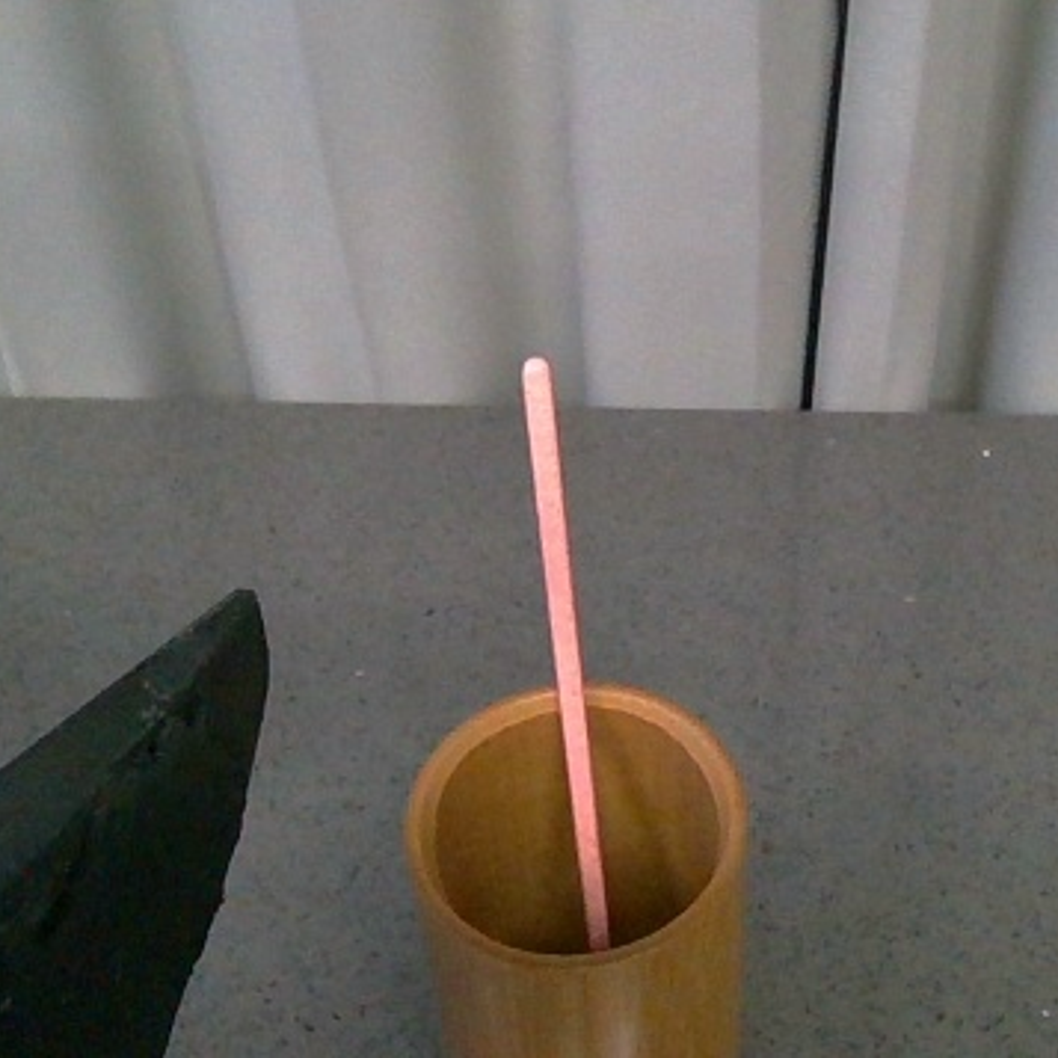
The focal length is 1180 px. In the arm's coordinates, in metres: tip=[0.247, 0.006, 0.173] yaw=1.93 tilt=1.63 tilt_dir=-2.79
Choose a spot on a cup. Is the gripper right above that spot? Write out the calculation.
Cup: pixel (523, 985)
Spot straight below the gripper: below the image
Offset right in the image ≈ -0.035 m
Offset up in the image ≈ 0.083 m
Image right, in the arm's axes = (cos(yaw), sin(yaw)) = (cos(1.93), sin(1.93)) = (-0.352, 0.936)
Image up, in the arm's axes = (-sin(yaw), cos(yaw)) = (-0.936, -0.352)
Move = offset right · image right + offset up · image up = -0.035 · (-0.352, 0.936) + 0.083 · (-0.936, -0.352) = (-0.065, -0.062) m
New position = tip + move = (0.247, 0.006) + (-0.065, -0.062) = (0.182, -0.056) m
Distance to move = √((-0.065)² + (-0.062)²) = 0.090 m
Lined up (within 0.02 m)? 0.090 ≥ 0.02, so no
